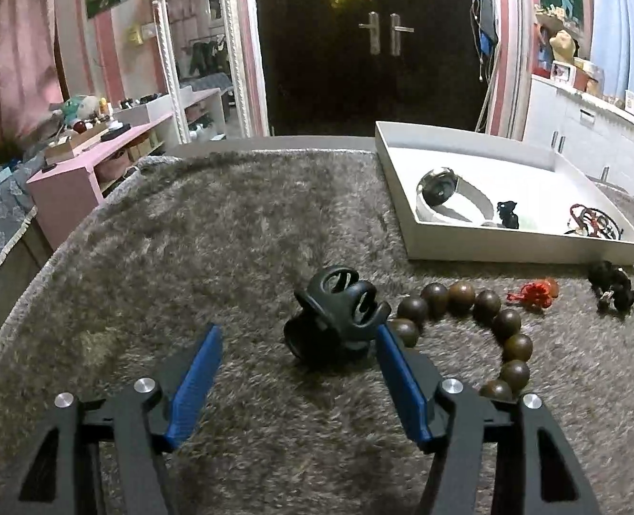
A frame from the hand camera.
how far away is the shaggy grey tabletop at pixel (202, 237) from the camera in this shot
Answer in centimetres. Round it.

24 cm

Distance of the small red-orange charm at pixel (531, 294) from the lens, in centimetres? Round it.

17 cm

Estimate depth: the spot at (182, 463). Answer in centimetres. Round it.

11 cm

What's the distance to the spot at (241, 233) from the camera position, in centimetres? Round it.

24 cm

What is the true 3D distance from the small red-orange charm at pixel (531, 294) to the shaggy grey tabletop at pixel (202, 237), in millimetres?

265 mm

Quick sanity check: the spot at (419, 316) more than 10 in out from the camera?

Nope

